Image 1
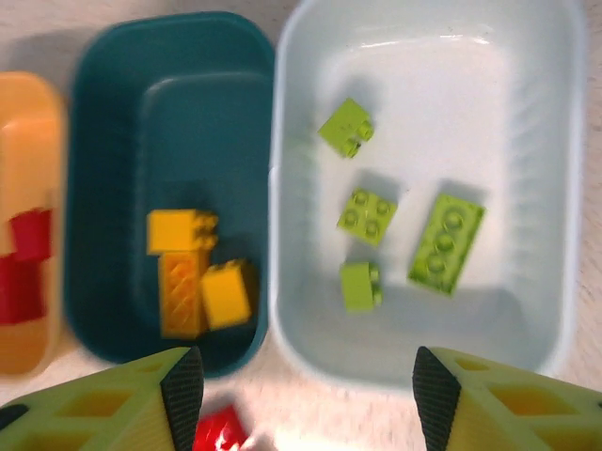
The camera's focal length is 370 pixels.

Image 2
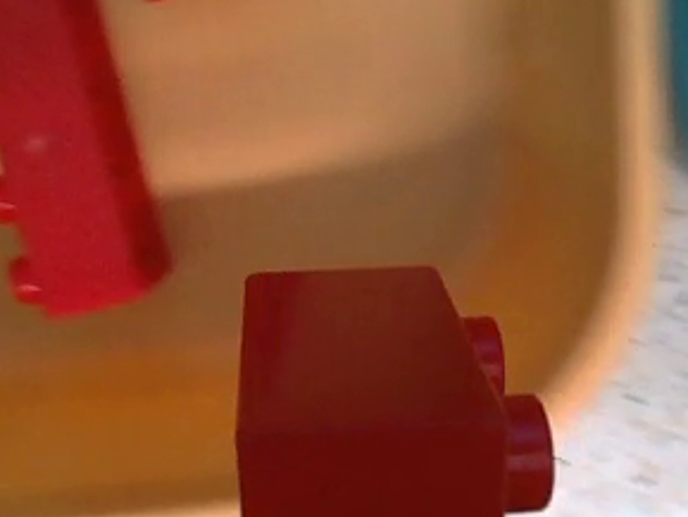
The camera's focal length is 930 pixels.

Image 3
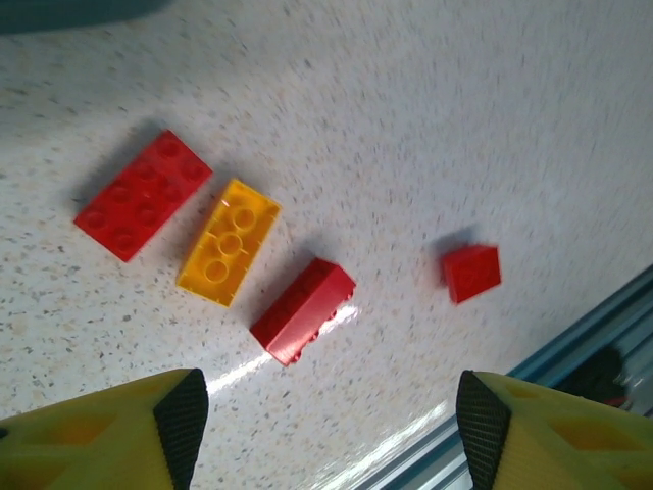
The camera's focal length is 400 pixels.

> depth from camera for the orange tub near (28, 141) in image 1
Looks like 35.8 centimetres.
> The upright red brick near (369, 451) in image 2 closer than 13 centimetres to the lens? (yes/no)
Yes
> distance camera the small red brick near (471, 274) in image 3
Roughly 29.0 centimetres.
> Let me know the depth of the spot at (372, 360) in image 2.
That's 6.8 centimetres.
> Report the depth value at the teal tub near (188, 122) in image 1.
I'd estimate 31.4 centimetres.
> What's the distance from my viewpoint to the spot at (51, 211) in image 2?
It's roughly 17.0 centimetres from the lens.
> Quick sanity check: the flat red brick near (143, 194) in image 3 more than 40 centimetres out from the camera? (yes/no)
No
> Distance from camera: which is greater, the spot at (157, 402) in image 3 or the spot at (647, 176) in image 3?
I think the spot at (647, 176) in image 3.
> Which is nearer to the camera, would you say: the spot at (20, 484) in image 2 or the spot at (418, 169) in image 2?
Should be the spot at (20, 484) in image 2.
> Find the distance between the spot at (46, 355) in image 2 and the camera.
Its depth is about 20.3 centimetres.
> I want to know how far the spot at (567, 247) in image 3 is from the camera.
36.9 centimetres.
